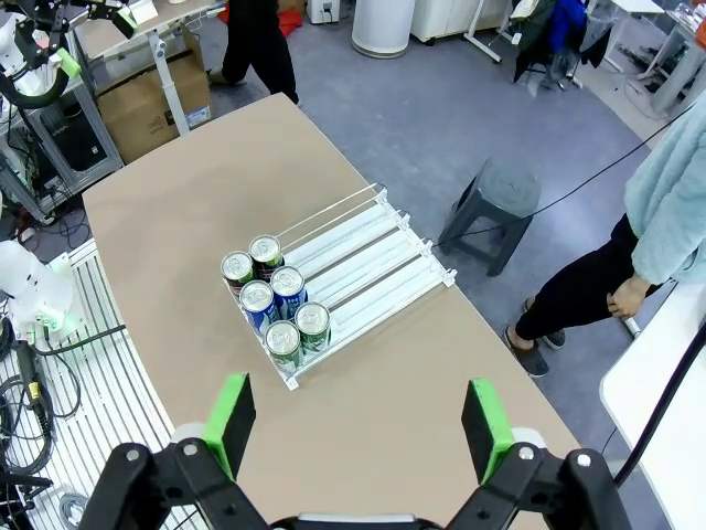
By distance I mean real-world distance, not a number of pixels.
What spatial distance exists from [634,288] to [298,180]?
2.848 feet

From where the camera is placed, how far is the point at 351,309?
733 mm

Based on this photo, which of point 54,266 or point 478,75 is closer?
point 54,266

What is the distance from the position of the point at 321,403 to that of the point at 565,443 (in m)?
0.474

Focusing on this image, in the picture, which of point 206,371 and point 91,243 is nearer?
point 206,371

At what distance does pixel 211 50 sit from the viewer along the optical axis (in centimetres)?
238.3

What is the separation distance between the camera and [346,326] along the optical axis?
0.718m

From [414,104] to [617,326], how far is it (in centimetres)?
172.1

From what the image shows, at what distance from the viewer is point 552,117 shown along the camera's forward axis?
7.679 ft

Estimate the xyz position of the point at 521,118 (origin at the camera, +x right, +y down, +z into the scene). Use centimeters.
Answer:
(110.1, -101.4, 229.3)

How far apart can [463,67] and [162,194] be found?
7.850 feet

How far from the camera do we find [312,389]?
0.670m

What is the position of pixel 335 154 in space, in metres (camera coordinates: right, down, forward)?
(-0.037, -0.281, 0.898)

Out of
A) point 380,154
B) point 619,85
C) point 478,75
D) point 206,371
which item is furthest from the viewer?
point 619,85

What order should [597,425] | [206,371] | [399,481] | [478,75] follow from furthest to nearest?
1. [478,75]
2. [597,425]
3. [206,371]
4. [399,481]

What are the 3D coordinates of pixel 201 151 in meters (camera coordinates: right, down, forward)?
(-0.362, -0.295, 0.880)

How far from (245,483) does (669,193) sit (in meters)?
0.988

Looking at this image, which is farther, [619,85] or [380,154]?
[619,85]

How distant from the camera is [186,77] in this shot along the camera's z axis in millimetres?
1718

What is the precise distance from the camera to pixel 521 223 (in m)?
1.479

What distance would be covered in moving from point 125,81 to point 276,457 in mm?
2007

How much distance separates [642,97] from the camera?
2693 millimetres

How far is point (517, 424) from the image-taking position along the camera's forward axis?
65.7cm
